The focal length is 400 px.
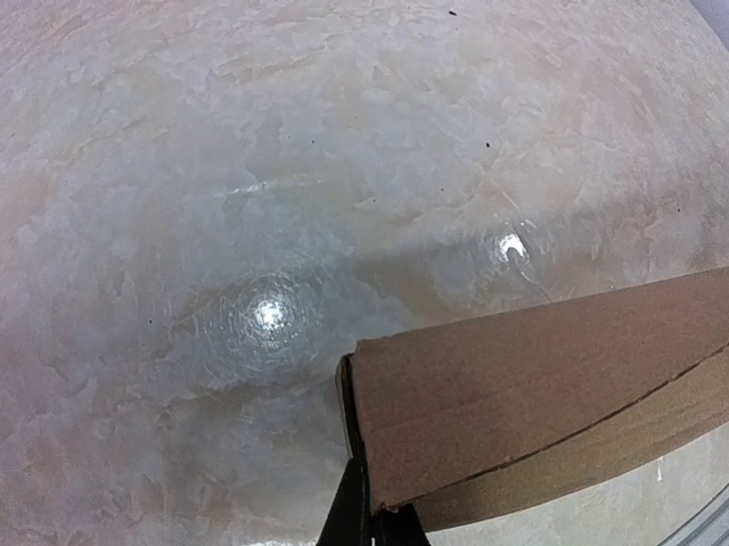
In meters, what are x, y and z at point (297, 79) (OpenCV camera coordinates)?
(-0.043, -0.124, 0.233)

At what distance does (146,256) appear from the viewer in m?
0.195

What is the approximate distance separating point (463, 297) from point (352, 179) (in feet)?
0.286

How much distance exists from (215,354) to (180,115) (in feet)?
0.486

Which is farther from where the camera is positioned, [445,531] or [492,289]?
[492,289]

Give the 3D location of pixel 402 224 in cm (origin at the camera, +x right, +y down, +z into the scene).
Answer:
(2.0, -2.6, 21.2)

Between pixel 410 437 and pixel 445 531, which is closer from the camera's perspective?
pixel 410 437

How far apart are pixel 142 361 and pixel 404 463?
0.165 m

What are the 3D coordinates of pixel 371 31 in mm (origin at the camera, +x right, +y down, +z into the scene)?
(5, -172, 250)

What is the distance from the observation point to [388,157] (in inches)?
8.75

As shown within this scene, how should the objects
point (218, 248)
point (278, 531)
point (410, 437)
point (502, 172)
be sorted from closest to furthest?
1. point (410, 437)
2. point (278, 531)
3. point (218, 248)
4. point (502, 172)

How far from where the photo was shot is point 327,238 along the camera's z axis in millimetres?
206

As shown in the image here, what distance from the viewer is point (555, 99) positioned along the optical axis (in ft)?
0.819

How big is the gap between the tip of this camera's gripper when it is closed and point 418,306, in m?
0.115

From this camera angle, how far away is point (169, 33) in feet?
0.782

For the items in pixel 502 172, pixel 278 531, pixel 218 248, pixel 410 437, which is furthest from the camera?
pixel 502 172

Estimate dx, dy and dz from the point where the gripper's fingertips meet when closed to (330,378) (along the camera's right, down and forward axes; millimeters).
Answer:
(-18, -1, 94)

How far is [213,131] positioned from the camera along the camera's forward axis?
0.716 feet

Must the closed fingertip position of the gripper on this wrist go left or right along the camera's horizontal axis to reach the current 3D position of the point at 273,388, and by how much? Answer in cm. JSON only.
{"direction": "left", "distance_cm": 4.5}

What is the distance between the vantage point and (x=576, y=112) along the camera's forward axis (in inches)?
9.81

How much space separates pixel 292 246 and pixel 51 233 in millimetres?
154

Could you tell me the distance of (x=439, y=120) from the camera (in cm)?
23.3

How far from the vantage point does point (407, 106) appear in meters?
0.234

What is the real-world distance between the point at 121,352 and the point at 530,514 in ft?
0.763

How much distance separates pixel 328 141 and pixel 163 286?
12.1 centimetres

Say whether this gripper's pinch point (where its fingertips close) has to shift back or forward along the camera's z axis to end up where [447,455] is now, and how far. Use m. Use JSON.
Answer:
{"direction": "back", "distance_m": 0.026}

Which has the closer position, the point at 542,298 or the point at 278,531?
the point at 278,531
